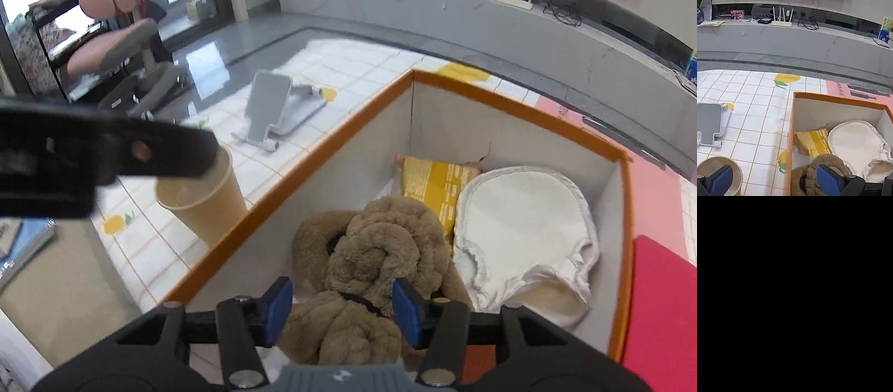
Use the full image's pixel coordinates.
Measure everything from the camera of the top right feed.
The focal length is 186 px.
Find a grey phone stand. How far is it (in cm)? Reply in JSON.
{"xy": [710, 124], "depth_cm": 38.5}
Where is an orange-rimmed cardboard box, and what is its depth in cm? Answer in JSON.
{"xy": [841, 100], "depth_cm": 36.1}
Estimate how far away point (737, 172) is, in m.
0.266
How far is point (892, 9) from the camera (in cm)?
135.3
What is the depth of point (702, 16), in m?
1.652
